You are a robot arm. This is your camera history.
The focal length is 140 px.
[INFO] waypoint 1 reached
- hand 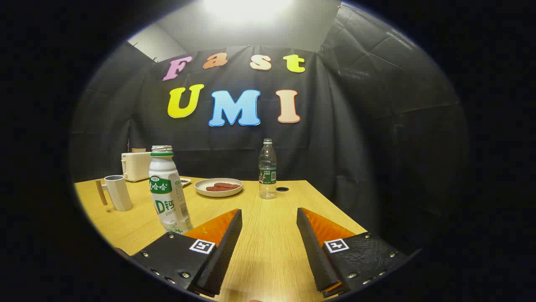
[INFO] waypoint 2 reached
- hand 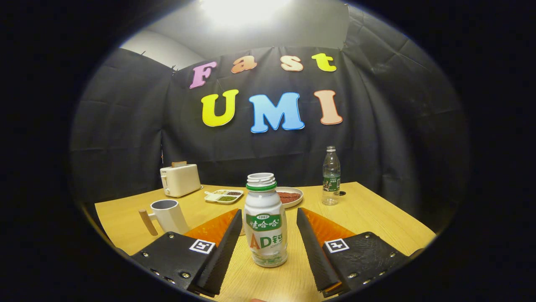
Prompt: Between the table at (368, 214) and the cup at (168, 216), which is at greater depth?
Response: The table.

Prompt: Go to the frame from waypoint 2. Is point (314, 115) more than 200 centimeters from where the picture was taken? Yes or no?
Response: No.

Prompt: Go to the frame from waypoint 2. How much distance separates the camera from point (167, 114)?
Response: 112.4 centimeters.

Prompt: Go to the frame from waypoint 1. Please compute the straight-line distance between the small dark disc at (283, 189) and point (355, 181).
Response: 42.6 centimeters.

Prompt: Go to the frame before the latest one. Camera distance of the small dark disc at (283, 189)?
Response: 58.1 centimeters.

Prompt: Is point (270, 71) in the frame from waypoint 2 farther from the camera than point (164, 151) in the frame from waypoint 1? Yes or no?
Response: Yes.

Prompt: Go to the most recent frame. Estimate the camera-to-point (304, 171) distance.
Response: 89.9 centimeters.

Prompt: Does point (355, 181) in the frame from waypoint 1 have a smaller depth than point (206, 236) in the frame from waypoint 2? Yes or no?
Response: No.

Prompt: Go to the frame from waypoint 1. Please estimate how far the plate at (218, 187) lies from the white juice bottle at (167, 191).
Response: 38.9 centimeters.

